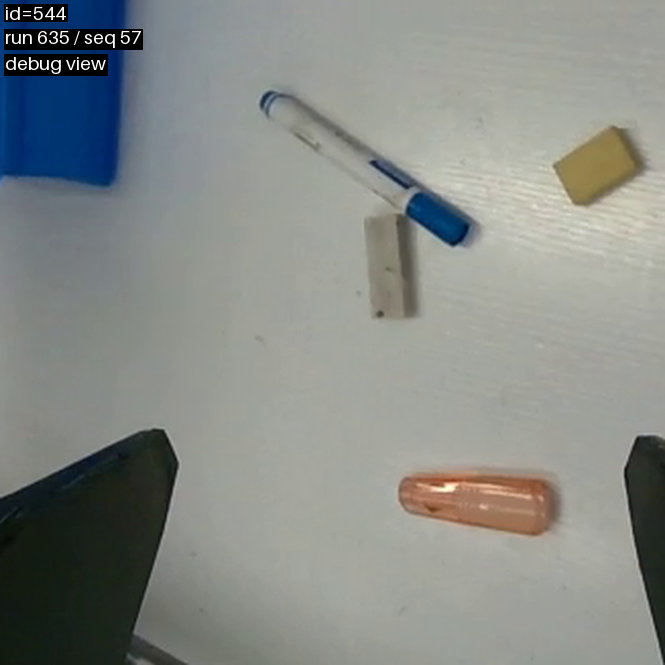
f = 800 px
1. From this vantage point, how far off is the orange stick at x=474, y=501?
Estimated at 0.406 meters.
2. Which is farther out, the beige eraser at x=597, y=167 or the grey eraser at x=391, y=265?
The grey eraser is further.
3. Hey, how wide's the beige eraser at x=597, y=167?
My estimate is 0.035 meters.
